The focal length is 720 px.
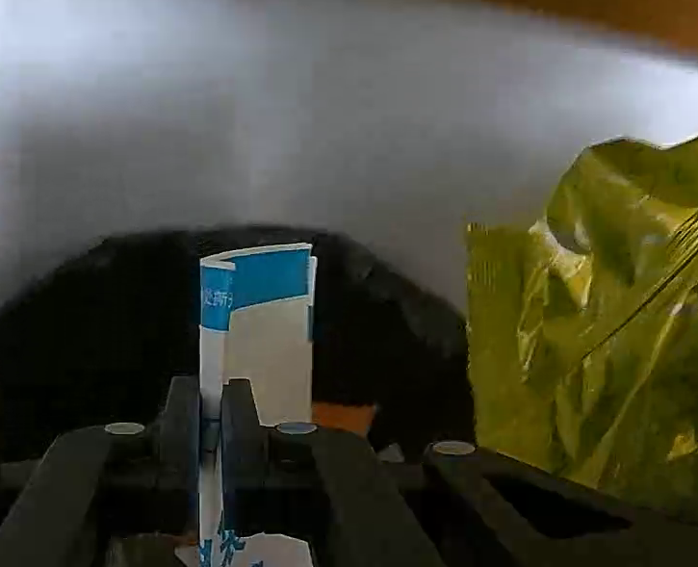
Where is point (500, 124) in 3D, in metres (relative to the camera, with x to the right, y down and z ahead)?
(0.072, -0.072, 0.324)

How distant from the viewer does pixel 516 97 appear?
309 mm

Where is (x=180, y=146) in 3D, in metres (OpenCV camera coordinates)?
(-0.070, -0.058, 0.293)

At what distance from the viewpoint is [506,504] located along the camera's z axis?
8.5cm

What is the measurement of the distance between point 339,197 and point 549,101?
11.1 centimetres

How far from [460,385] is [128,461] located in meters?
0.299

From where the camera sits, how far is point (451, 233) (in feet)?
1.307

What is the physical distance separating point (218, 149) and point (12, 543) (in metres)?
0.249

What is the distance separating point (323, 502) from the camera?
0.091 metres

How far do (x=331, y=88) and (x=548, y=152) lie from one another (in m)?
0.129

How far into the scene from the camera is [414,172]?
1.124ft

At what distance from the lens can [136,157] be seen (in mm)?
294

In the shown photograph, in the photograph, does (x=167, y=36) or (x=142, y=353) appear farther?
(x=142, y=353)

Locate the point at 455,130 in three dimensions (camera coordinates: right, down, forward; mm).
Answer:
(50, -69, 322)

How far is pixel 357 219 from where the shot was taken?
0.368 meters

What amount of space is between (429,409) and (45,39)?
27.3 cm

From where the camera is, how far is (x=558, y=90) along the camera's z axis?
0.311 m

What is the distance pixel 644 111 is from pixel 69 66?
0.271 meters

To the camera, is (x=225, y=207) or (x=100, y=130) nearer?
(x=100, y=130)

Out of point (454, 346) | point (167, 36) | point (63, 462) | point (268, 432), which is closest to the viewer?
point (63, 462)

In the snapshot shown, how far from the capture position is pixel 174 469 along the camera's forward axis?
0.326 feet

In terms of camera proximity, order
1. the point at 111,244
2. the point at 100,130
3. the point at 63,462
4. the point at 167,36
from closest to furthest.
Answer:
the point at 63,462 → the point at 167,36 → the point at 100,130 → the point at 111,244

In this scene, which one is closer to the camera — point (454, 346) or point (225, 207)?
point (225, 207)
